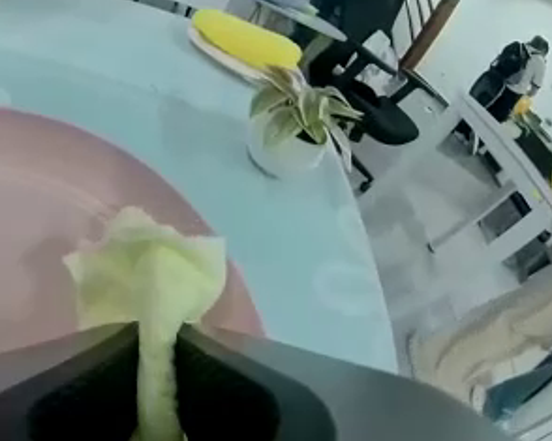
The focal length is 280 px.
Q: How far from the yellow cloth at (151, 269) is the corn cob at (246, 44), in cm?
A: 32.9 cm
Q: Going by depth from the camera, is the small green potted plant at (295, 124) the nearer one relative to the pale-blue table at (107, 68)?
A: Yes
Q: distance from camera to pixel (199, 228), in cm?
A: 12.6 cm
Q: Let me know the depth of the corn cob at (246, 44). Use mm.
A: 323 mm
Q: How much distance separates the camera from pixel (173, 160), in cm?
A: 18.6 cm
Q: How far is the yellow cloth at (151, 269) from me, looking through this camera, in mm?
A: 101 mm
